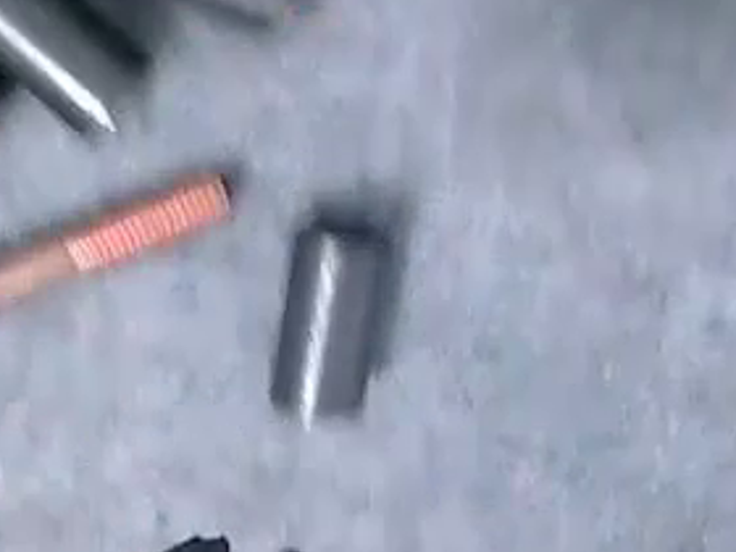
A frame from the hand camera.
distance from camera to point [724, 348], in millimetres? Just the number. 225
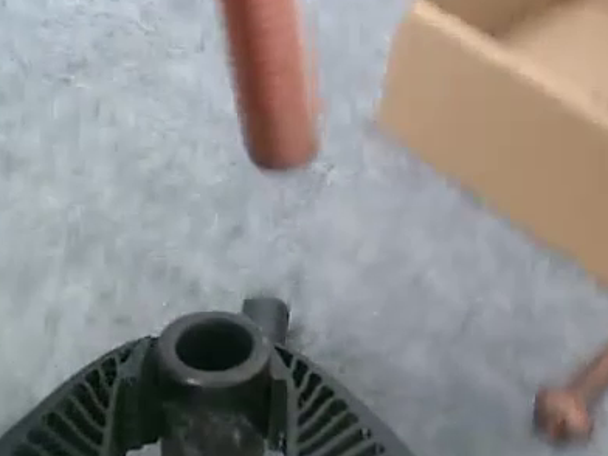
distance from camera to point [222, 115], in millimetres? Just the number. 338
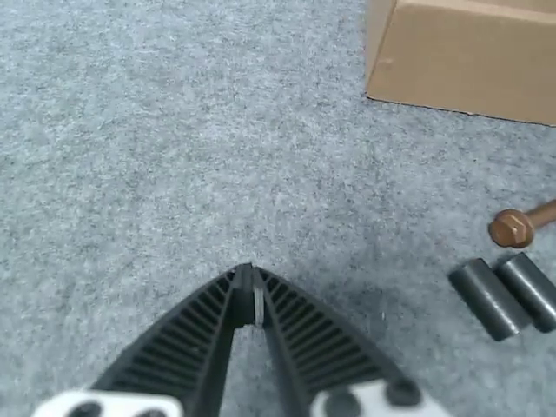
distance from camera to point [310, 144], in millimetres? Just the number. 232
